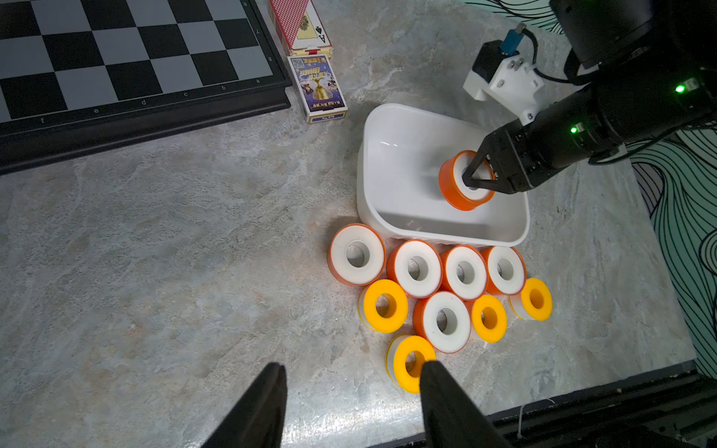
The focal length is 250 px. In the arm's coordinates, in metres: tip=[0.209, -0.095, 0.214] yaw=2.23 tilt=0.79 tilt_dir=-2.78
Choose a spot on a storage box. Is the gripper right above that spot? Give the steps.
Storage box: pixel (399, 175)
Spot straight below the gripper: (301, 326)
Offset right in the image: about 0.133 m
Offset up in the image: about 0.198 m
Image right, in the arm's axes = (cos(yaw), sin(yaw)) = (cos(2.23), sin(2.23)) = (-0.612, 0.790)
Image up, in the arm's axes = (-sin(yaw), cos(yaw)) = (-0.790, -0.612)
Move = offset right * image right + offset up * image up = 0.133 * (-0.612, 0.790) + 0.198 * (-0.790, -0.612) = (-0.238, -0.016) m
Goal = tip + move = (0.209, -0.095) + (-0.238, -0.016) = (-0.029, -0.111) m
Length of the move = sqrt((-0.238)^2 + (-0.016)^2) = 0.239 m
Lined up (within 0.02 m)? 0.239 >= 0.02, so no
